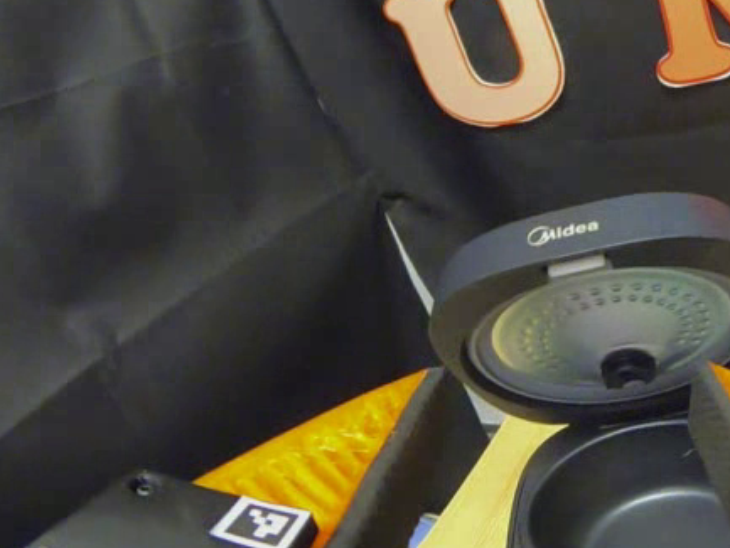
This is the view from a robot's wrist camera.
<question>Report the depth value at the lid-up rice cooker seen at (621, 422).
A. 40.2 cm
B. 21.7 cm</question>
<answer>A</answer>
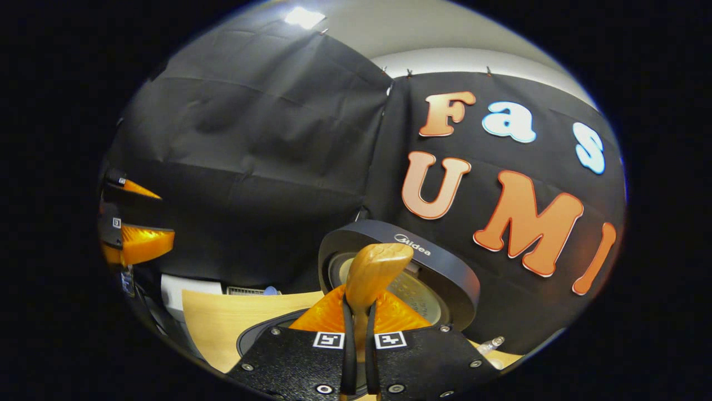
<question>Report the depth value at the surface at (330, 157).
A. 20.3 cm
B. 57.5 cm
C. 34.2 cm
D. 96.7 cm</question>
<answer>D</answer>
